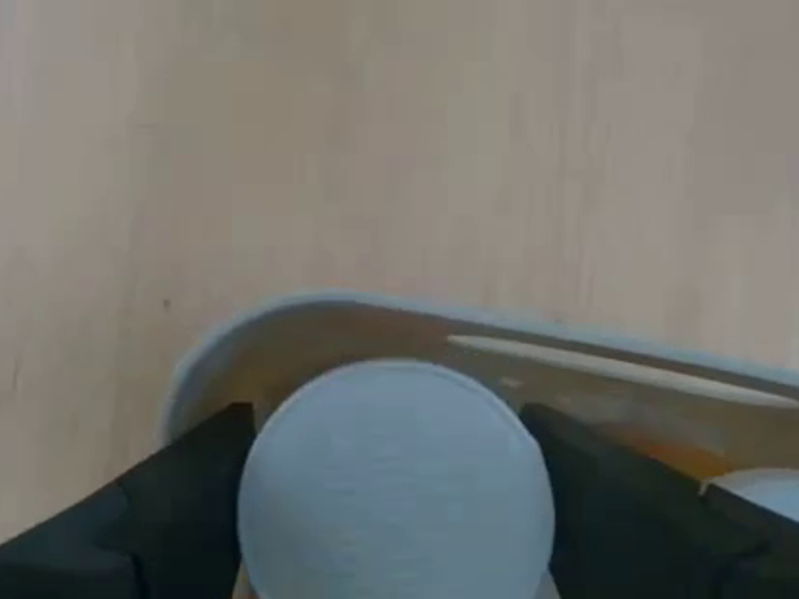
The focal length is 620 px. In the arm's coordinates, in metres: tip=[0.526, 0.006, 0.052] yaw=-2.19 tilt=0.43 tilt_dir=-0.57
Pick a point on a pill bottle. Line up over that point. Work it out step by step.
Pill bottle: at (396, 517)
Going straight down, the gripper lands at: (383, 447)
Offset right in the image ~ 0.000 m
Offset up in the image ~ -0.007 m
Image right, in the arm's axes = (cos(yaw), sin(yaw)) = (cos(-2.19), sin(-2.19)) = (-0.580, -0.814)
Image up, in the arm's axes = (-sin(yaw), cos(yaw)) = (0.814, -0.580)
Move = offset right * image right + offset up * image up = 0.000 * (-0.580, -0.814) + (-0.007) * (0.814, -0.580) = (-0.006, 0.004) m
New position = tip + move = (0.526, 0.006) + (-0.006, 0.004) = (0.520, 0.010) m
Length of the move = sqrt((-0.006)**2 + 0.004**2) = 0.007 m
Already lined up (within 0.02 m)? 0.007 < 0.02, so yes
